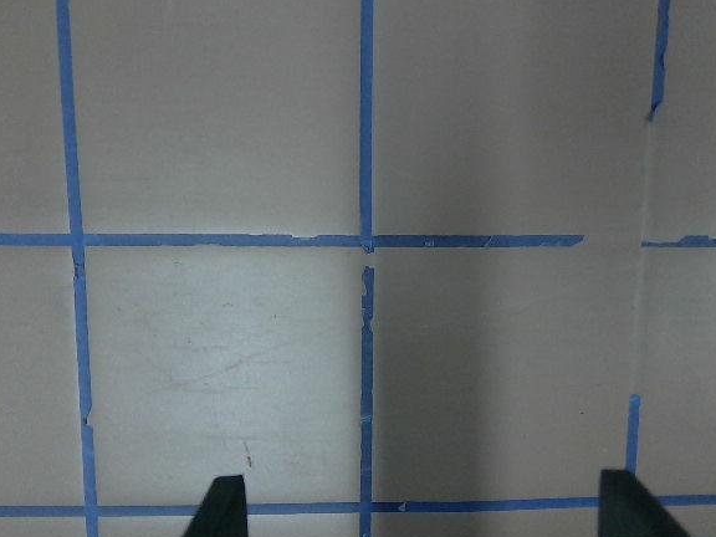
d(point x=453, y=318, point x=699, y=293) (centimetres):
22
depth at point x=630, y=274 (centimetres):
49
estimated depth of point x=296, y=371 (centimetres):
50
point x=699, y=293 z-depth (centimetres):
50
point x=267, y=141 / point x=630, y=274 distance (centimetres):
33
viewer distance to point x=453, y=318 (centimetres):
49
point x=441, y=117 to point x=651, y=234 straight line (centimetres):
21
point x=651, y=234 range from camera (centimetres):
49
